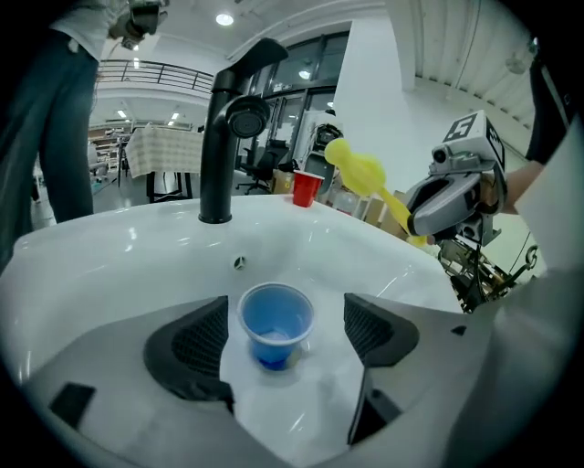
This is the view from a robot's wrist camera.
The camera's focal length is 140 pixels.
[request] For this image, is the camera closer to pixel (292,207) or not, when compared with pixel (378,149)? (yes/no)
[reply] Yes
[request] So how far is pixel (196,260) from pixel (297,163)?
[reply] Approximately 2.64 m
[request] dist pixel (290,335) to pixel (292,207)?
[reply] Approximately 0.26 m
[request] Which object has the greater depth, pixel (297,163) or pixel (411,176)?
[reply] Pixel (297,163)
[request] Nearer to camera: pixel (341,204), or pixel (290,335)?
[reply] Pixel (290,335)
